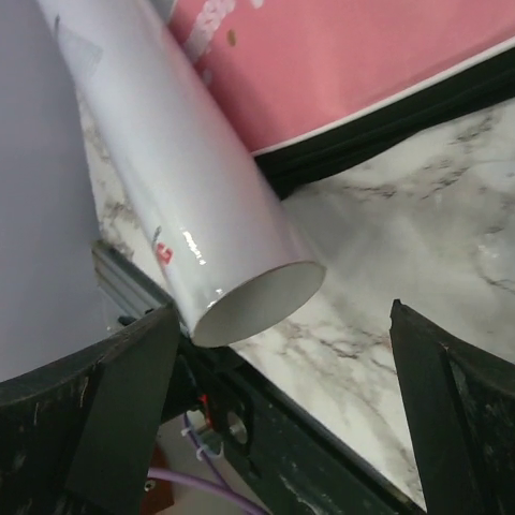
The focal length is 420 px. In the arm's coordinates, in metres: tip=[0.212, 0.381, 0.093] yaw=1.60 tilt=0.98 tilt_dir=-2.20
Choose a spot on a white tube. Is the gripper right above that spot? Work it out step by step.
White tube: at (239, 268)
Spot straight below the gripper: (413, 265)
Offset right in the picture ≈ -0.025 m
Offset up in the picture ≈ 0.012 m
Picture right, in the arm's axes = (cos(yaw), sin(yaw)) = (cos(1.60), sin(1.60)) = (-0.029, 1.000)
Picture up, in the arm's axes = (-sin(yaw), cos(yaw)) = (-1.000, -0.029)
Move = offset right · picture right + offset up · picture up = -0.025 · (-0.029, 1.000) + 0.012 · (-1.000, -0.029) = (-0.011, -0.025) m
Goal = tip + move = (0.212, 0.381) + (-0.011, -0.025) = (0.201, 0.356) m
Length of the move = √((-0.011)² + (-0.025)²) = 0.027 m
Lined up (within 0.02 m)? 0.027 ≥ 0.02, so no
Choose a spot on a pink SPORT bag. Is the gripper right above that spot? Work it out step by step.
Pink SPORT bag: at (321, 83)
Spot straight below the gripper: (413, 265)
Offset right in the picture ≈ -0.042 m
Offset up in the picture ≈ 0.080 m
Picture right, in the arm's axes = (cos(yaw), sin(yaw)) = (cos(1.60), sin(1.60)) = (-0.029, 1.000)
Picture up, in the arm's axes = (-sin(yaw), cos(yaw)) = (-1.000, -0.029)
Move = offset right · picture right + offset up · picture up = -0.042 · (-0.029, 1.000) + 0.080 · (-1.000, -0.029) = (-0.079, -0.044) m
Goal = tip + move = (0.212, 0.381) + (-0.079, -0.044) = (0.133, 0.337) m
Length of the move = √((-0.079)² + (-0.044)²) = 0.090 m
Lined up (within 0.02 m)? 0.090 ≥ 0.02, so no
